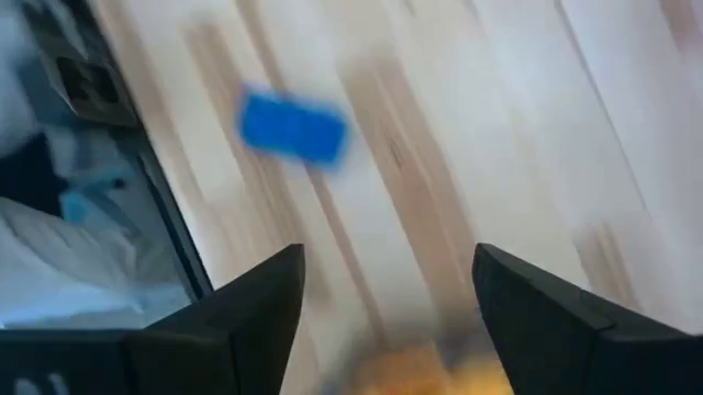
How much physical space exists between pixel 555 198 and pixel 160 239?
0.268 m

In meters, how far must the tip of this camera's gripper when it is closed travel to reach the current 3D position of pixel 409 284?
0.131

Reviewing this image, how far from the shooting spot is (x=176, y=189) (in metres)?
0.255

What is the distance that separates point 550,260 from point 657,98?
0.353ft

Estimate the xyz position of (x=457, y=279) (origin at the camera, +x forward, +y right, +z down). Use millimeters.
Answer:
(227, 65, 51)

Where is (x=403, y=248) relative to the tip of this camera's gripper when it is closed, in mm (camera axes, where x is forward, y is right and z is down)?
(122, 20, 13)

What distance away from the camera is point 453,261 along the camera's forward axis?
8.90 inches

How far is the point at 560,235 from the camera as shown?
0.699ft

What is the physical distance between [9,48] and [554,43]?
1.015 ft

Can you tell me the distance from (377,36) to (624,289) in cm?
21.3

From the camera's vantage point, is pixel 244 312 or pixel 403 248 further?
pixel 403 248

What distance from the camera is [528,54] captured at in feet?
0.673

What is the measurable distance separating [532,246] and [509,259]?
141 mm

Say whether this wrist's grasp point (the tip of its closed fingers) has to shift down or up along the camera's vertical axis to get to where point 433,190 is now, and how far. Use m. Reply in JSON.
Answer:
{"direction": "up", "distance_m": 0.024}

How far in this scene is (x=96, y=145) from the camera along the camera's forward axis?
24.3 centimetres

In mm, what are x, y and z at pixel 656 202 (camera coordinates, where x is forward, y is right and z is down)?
(202, 172, 2)

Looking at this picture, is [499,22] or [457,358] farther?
[457,358]

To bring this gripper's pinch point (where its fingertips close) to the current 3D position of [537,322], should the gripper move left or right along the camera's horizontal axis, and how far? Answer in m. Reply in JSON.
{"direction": "right", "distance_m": 0.027}

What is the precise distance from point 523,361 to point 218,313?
0.217 feet

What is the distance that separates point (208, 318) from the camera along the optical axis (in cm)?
6.1

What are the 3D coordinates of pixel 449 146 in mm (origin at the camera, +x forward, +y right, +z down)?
(219, 57, -33)

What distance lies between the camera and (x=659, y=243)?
204 millimetres

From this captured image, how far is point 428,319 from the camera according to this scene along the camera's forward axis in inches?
9.17

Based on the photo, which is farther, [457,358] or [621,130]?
[457,358]

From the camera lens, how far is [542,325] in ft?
0.237
